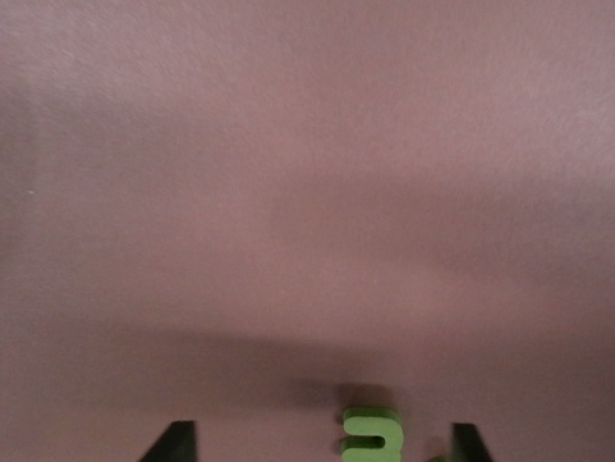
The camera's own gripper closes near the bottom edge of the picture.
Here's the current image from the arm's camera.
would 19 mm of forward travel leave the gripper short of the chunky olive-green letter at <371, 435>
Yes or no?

yes

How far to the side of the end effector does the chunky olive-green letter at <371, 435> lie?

right: 17 mm

